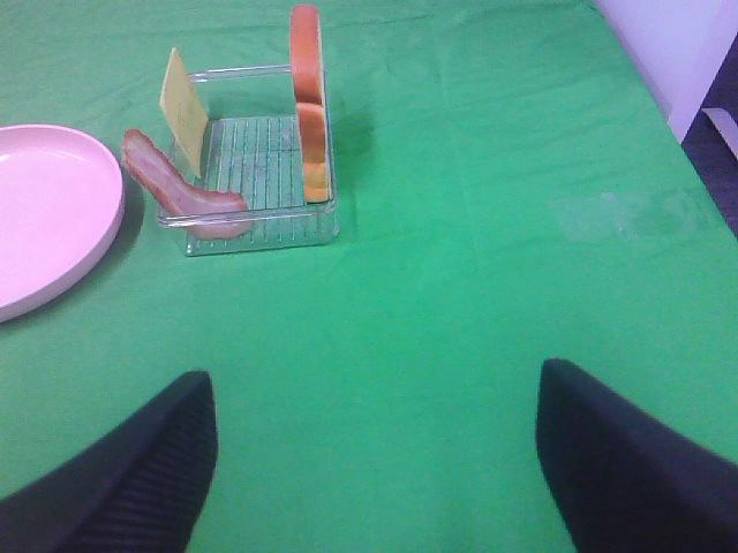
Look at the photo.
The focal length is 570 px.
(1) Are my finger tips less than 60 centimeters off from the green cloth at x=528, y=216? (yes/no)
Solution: Yes
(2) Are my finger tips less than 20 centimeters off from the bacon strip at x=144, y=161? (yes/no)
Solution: No
